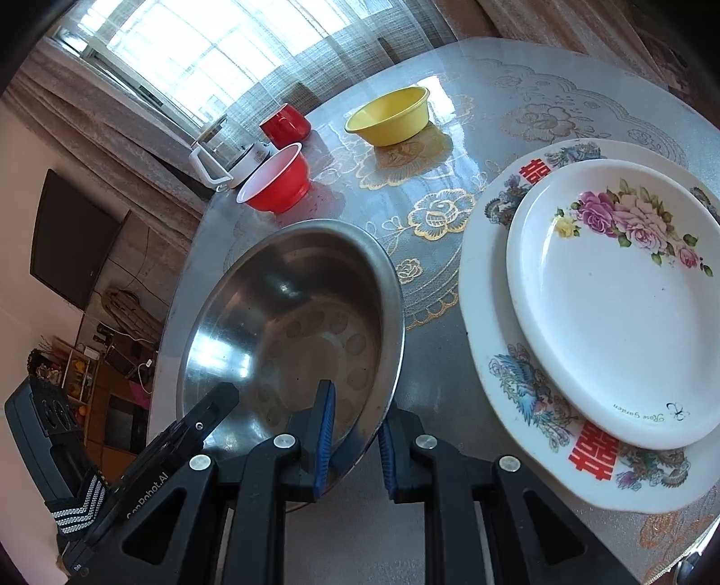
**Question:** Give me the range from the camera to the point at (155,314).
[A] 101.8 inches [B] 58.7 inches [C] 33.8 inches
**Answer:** B

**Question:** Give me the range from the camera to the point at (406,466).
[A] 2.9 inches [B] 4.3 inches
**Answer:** A

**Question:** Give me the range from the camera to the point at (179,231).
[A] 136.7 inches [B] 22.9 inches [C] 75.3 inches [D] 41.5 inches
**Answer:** D

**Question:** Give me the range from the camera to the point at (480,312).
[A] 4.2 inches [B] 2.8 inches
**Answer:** A

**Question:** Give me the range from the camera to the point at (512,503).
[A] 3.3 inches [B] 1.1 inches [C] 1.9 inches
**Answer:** C

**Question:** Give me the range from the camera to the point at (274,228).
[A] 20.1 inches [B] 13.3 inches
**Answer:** B

